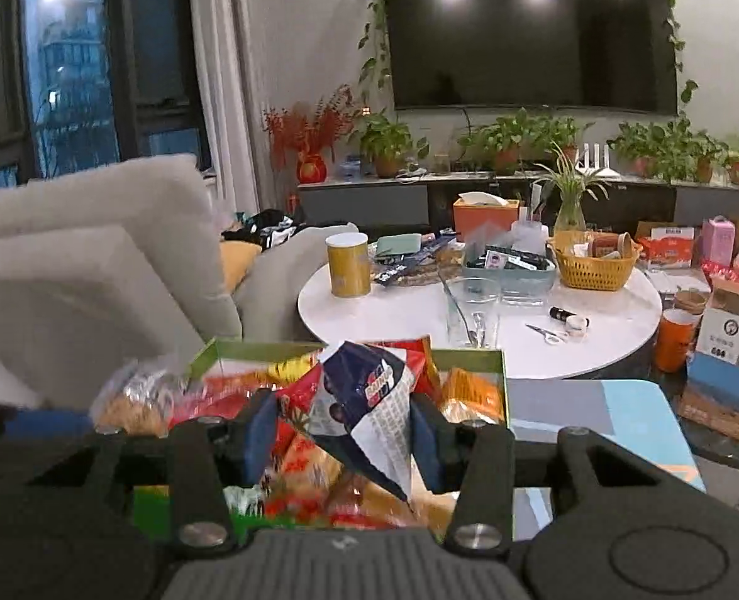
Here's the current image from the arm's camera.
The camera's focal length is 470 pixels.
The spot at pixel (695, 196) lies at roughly 2.0 m from the camera.
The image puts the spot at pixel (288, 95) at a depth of 2.4 m.
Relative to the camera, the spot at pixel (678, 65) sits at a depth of 1.9 m.
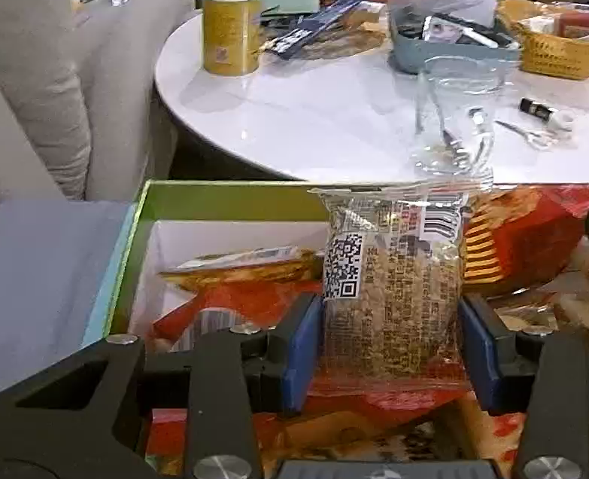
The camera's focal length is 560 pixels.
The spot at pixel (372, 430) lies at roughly 0.2 m from the camera.
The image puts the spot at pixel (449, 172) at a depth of 0.6 m.
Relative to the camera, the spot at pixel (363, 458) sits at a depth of 0.2 m.
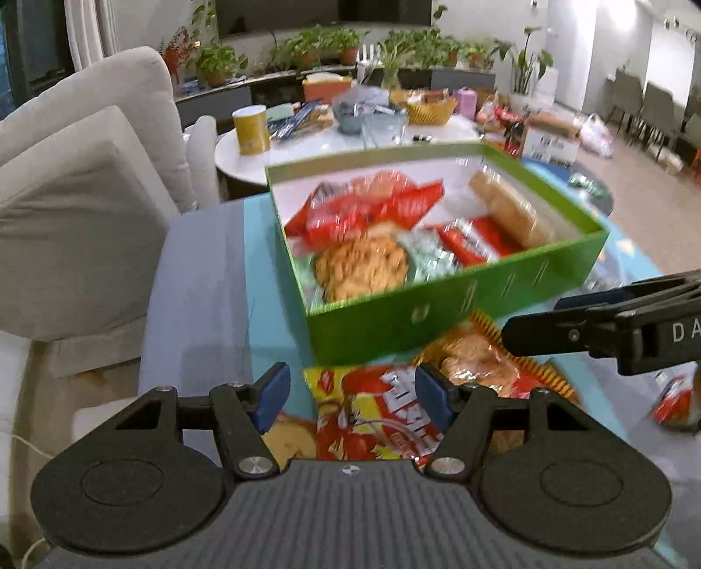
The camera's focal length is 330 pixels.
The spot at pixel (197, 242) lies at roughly 0.3 m from the camera.
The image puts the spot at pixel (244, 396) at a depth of 0.1 m.
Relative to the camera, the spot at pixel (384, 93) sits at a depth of 0.9 m.
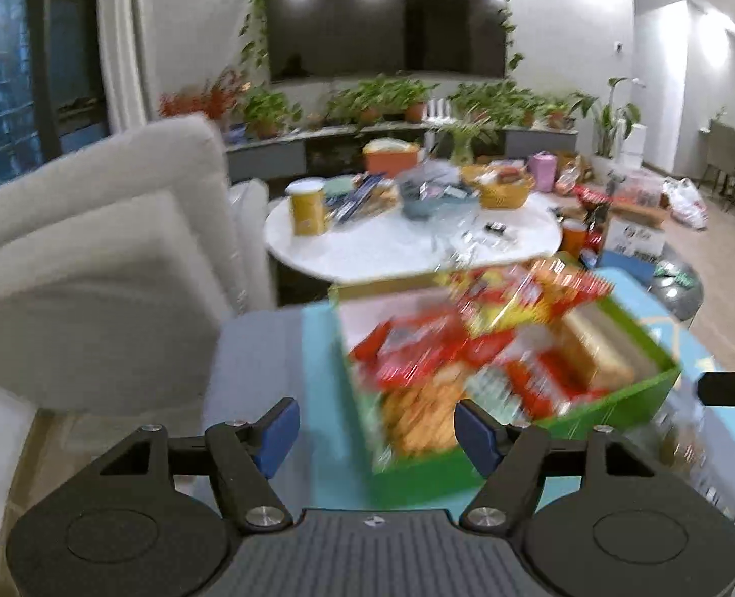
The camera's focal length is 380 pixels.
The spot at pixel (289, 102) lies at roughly 2.1 m from the camera.
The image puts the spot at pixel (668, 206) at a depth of 2.1 m.
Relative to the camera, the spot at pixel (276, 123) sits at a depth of 2.0 m.
